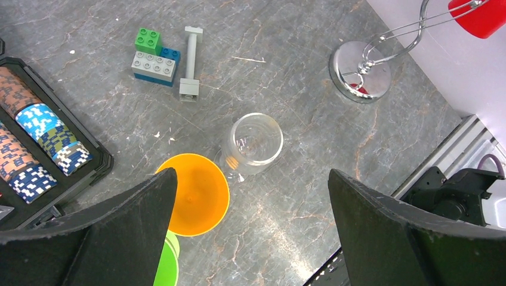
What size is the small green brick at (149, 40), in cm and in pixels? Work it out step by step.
True span: about 3.6 cm
Edges: (146, 52), (152, 30)
Span in the image = sqrt((152 - 146)^2 + (52 - 30)^2) = 23 px
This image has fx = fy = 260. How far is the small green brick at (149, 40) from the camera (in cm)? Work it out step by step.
Distance = focal length * true span / span in the image = 260 * 3.6 / 23 = 40.7 cm
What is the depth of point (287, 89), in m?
0.521
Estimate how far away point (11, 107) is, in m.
0.335
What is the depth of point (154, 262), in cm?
11.5
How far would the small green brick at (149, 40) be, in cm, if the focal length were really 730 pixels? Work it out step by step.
Distance = focal length * true span / span in the image = 730 * 3.6 / 23 = 114.3 cm
